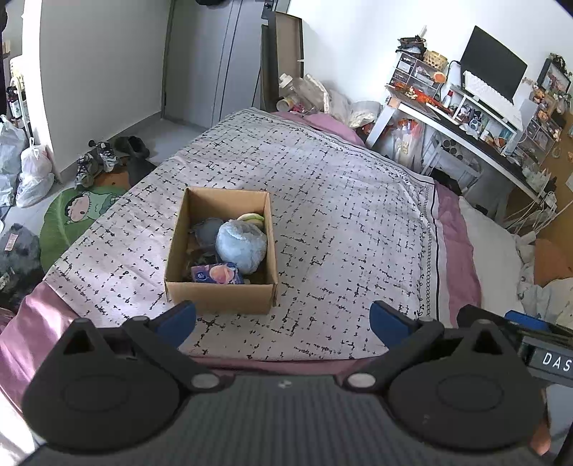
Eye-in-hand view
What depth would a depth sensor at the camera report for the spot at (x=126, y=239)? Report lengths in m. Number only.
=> 0.452
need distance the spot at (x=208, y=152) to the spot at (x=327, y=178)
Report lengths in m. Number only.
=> 0.341
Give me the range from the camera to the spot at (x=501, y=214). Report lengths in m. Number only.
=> 1.178
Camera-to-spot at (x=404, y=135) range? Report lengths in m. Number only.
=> 1.134
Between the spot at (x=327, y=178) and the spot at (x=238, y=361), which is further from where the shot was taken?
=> spot at (x=327, y=178)
